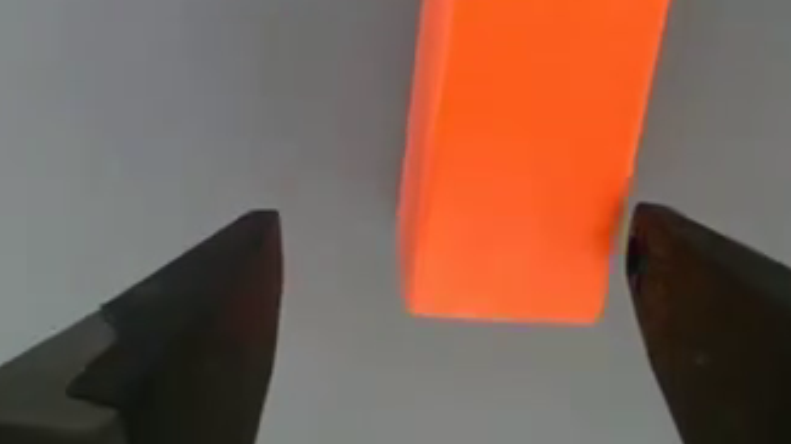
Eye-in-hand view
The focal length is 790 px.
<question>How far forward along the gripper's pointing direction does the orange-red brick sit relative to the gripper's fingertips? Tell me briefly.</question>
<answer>About 1.0 cm.</answer>
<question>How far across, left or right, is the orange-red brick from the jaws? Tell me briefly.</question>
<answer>1.3 cm right.</answer>
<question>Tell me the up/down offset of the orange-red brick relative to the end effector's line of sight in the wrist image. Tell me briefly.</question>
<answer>Approximately 1.9 cm up.</answer>
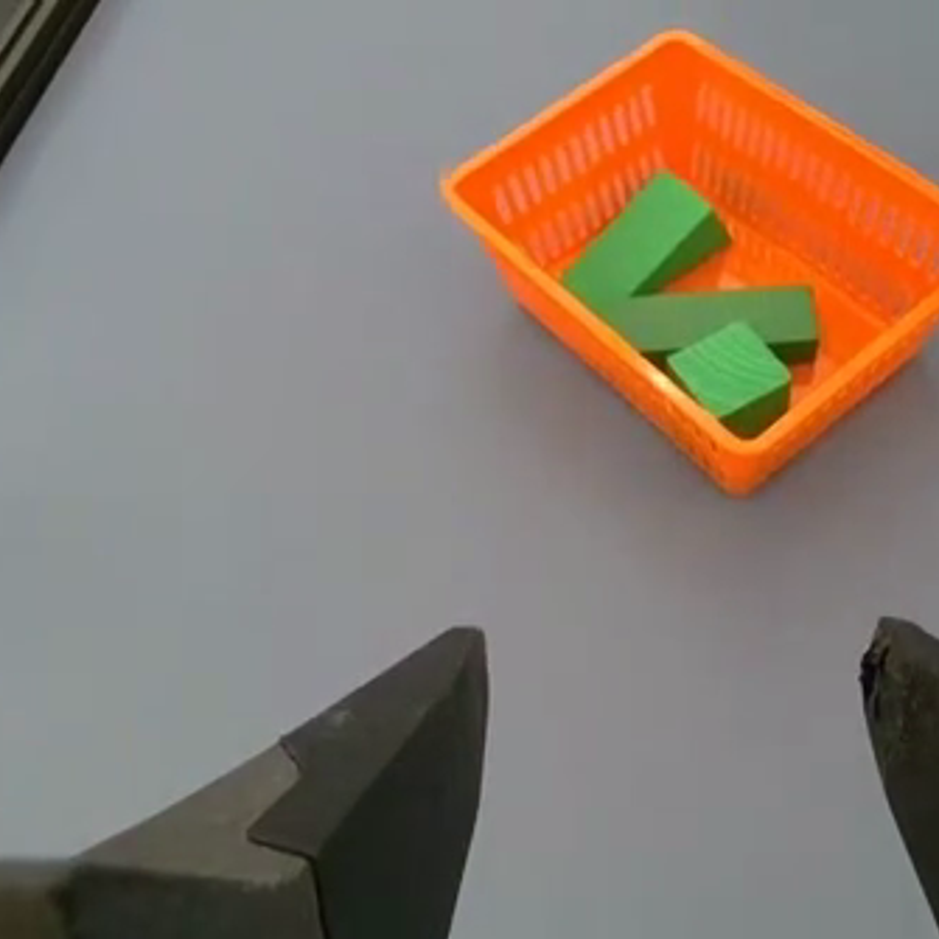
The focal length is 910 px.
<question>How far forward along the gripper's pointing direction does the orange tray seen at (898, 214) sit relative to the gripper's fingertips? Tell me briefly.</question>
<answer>About 21.3 cm.</answer>
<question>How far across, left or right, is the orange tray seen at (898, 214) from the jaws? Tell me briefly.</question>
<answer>8.8 cm right.</answer>
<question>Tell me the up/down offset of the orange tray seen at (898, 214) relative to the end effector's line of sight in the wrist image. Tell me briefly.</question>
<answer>Approximately 4.6 cm up.</answer>
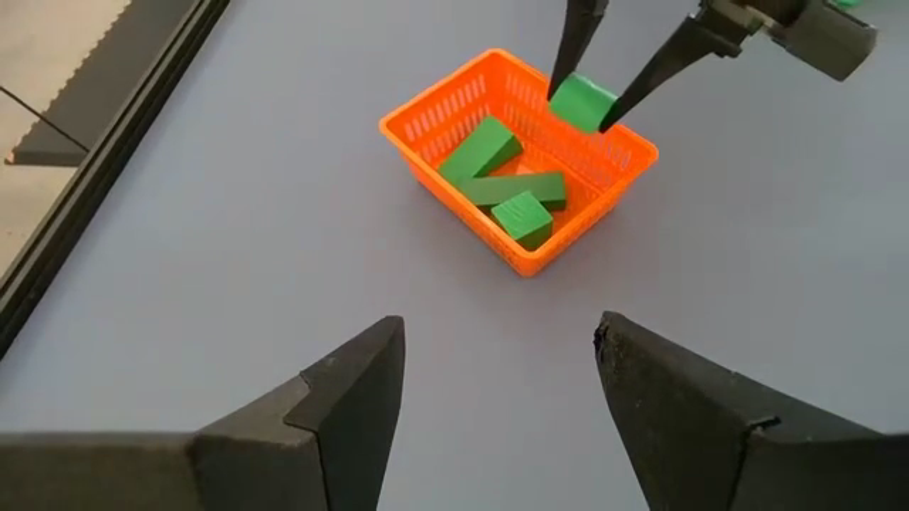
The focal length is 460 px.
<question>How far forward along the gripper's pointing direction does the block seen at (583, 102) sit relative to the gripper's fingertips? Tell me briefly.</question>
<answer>About 17.5 cm.</answer>
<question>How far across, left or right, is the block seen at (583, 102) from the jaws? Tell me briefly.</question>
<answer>5.9 cm right.</answer>
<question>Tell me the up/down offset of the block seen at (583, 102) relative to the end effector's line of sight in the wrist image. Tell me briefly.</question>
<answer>Approximately 5.0 cm up.</answer>
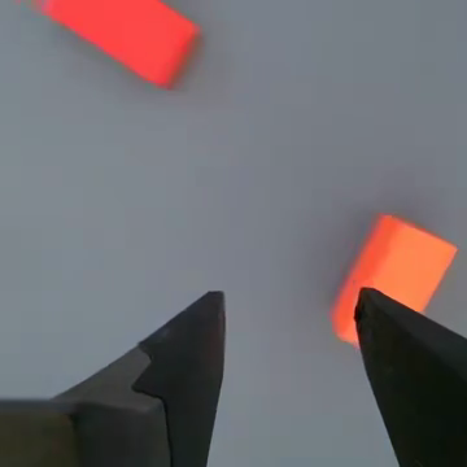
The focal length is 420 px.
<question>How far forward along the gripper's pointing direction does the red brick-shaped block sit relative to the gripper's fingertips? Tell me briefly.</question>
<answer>About 8.5 cm.</answer>
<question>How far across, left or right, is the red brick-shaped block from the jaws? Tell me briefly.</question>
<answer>5.6 cm right.</answer>
